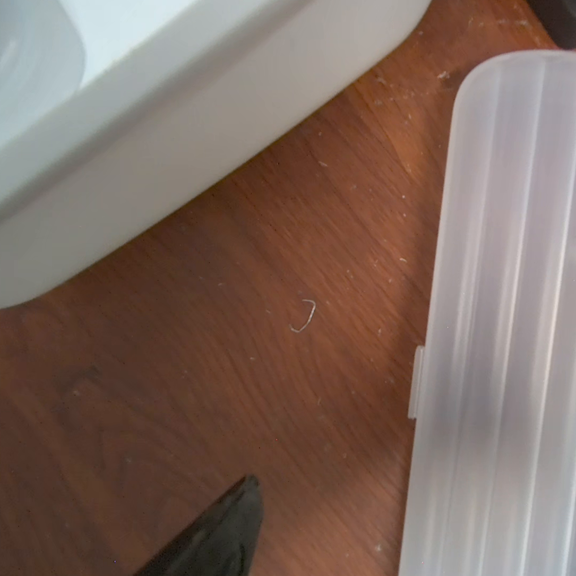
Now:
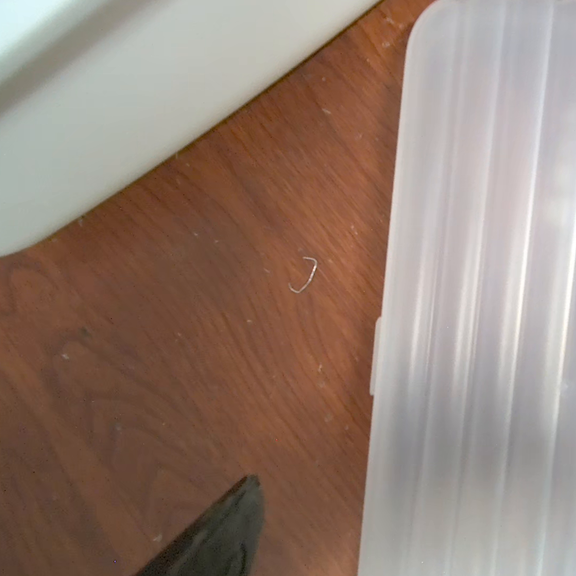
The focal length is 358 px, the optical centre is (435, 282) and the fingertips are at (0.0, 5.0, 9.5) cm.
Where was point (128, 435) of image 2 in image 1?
[138, 466]
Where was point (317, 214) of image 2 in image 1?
[315, 259]
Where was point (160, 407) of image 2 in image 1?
[168, 440]
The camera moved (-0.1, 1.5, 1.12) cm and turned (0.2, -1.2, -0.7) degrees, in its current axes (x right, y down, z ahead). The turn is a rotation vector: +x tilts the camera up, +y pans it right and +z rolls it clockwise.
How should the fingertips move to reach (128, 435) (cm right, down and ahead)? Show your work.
Match in image 1: (138, 466)
Lens distortion: small, but non-square pixels can throw off triangulation
Depth by eye ≈ 14.3 cm
Right of the camera ≈ -12.3 cm
Down from the camera ≈ 5.7 cm
Offset = (right, down, depth) - fingertips = (-12.3, 5.7, 14.3) - (0.0, 5.0, 9.5) = (-12.3, 0.7, 4.8) cm
Between the fingers? no
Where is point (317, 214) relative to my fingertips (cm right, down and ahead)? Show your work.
Match in image 1: (315, 259)
Lens distortion: small
With the camera's turn undone = (315, 259) rotated by (-0.2, 1.2, 0.7) degrees = (324, 259)
Shift in y = 259 - 214 = 45 px
Pixels from centre = 259 - 282 = -23 px
Depth = (focal length * move down - pixels from centre * move ahead) / shift = (358 * 1.5 - (-23) * 1.12) / 45 = (537 - (-25.76)) / 45 = 562.76 / 45 = 12.5 cm
Right of the camera ≈ -4.1 cm
Down from the camera ≈ -2.2 cm
Offset = (right, down, depth) - fingertips = (-4.1, -2.2, 12.5) - (0.0, 5.0, 9.5) = (-4.1, -7.2, 3.0) cm
Between the fingers? no
